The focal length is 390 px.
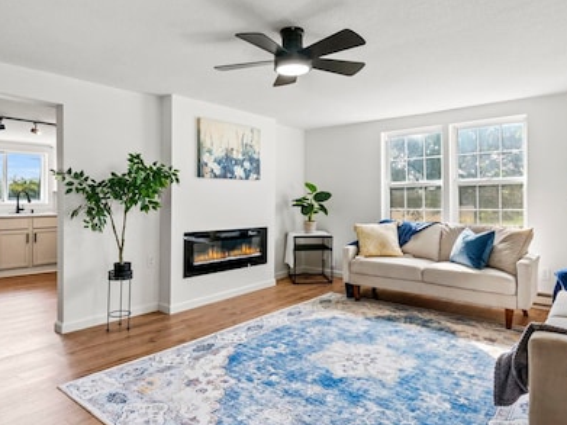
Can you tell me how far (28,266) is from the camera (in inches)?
254

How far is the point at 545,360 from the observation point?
5.37 feet

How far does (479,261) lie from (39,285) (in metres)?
5.74

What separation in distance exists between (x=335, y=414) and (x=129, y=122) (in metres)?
3.33

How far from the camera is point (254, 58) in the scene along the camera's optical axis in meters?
3.12

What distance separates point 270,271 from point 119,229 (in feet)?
7.05

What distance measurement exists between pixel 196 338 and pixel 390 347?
1632 mm

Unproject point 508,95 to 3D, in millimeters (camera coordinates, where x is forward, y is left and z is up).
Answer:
(4194, -2443, 1279)

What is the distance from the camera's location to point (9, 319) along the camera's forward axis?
4030mm

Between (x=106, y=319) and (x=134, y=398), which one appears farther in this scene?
(x=106, y=319)

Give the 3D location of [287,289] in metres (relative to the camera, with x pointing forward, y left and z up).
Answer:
(5.22, -0.06, -1.01)

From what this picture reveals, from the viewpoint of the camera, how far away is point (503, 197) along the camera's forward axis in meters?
4.70

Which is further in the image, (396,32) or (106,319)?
(106,319)

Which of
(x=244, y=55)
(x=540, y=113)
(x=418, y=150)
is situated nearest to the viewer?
(x=244, y=55)

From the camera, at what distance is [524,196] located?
4539 mm

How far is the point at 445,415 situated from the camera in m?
2.23

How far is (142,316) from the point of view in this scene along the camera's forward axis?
4.10 meters

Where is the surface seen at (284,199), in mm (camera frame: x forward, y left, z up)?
(6114, -26, 209)

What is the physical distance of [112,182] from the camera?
3.70 m

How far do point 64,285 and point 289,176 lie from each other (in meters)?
3.53

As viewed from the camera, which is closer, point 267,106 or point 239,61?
point 239,61

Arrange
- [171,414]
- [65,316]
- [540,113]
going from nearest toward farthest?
[171,414], [65,316], [540,113]

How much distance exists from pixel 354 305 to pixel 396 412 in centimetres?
219
